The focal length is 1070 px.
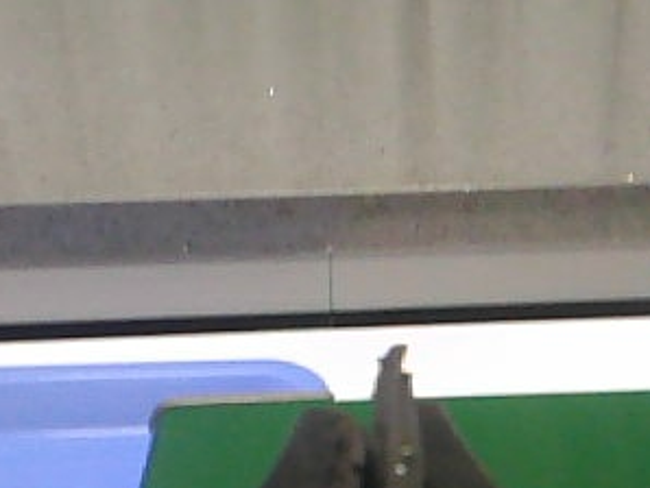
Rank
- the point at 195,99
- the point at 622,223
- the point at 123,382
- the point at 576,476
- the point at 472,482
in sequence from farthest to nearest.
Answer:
the point at 195,99 → the point at 622,223 → the point at 123,382 → the point at 576,476 → the point at 472,482

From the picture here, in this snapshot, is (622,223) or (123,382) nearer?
(123,382)

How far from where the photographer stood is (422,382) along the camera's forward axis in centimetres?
60.4

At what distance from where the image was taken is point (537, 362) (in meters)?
0.614

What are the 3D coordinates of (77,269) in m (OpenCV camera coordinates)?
(-0.147, 0.015, 0.644)

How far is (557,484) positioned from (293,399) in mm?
123

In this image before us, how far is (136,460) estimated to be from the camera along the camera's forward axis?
0.553 m

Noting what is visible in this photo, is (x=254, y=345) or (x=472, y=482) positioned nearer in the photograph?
(x=472, y=482)

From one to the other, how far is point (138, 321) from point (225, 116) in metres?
0.167

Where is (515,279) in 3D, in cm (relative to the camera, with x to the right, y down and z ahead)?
(11.6, 2.2, 64.3)

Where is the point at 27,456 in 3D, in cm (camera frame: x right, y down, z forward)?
(-15.3, 10.9, 56.1)

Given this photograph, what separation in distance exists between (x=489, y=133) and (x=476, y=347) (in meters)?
0.150

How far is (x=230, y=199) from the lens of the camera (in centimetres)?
61.9

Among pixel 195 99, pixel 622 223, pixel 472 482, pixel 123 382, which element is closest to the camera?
pixel 472 482

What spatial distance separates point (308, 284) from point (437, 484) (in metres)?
0.558

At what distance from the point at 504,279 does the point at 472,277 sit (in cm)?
2.0

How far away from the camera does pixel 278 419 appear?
1.534ft

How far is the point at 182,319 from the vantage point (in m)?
0.663

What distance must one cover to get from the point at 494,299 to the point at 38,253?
27.4 centimetres

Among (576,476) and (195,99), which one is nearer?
(576,476)

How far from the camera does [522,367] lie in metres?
0.611

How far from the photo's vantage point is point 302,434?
4.10 inches

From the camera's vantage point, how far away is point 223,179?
0.642 m
